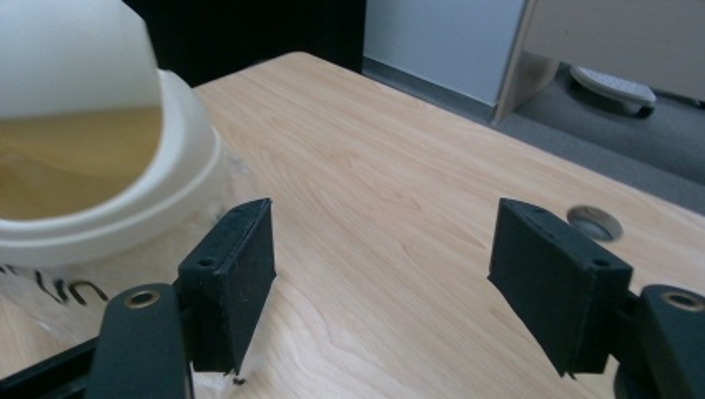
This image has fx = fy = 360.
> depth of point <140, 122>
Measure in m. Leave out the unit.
0.182
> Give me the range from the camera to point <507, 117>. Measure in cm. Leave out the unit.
164.6
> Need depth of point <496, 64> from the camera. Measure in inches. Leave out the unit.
58.1
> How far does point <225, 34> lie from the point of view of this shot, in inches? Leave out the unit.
56.8
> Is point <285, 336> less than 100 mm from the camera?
No.
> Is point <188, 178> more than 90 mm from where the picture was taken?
Yes.
